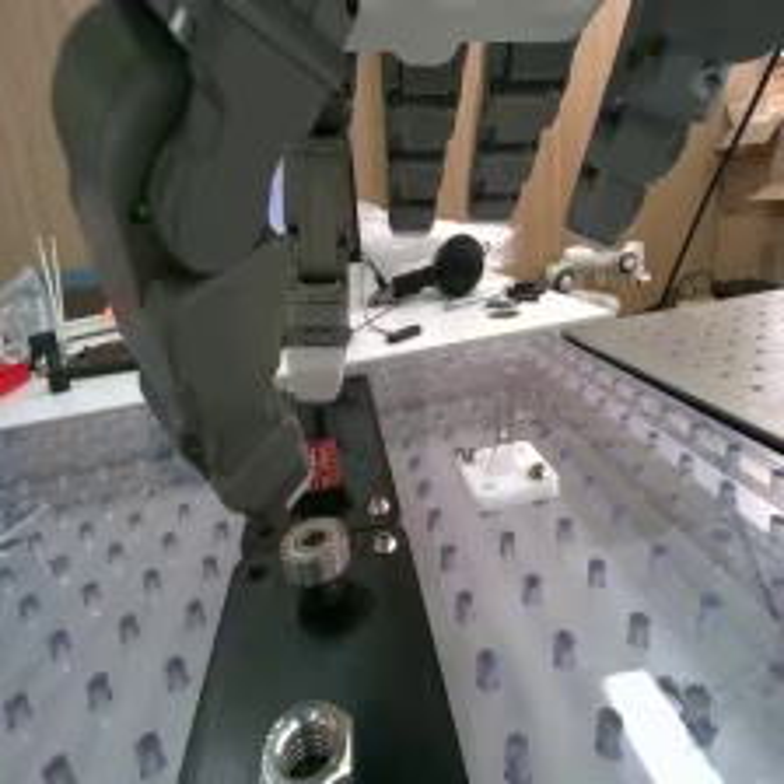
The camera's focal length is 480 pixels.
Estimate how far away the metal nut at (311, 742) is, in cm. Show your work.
Actual size ≈ 1.8 cm
Edges: (264, 742), (351, 742)
Apparent size = 351 - 264 = 87 px
Distance from the camera = focal length * actual size / apparent size = 480 * 1.8 / 87 = 9.9 cm
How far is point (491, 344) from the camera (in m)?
0.44
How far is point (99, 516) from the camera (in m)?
0.26
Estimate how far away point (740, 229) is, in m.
2.69
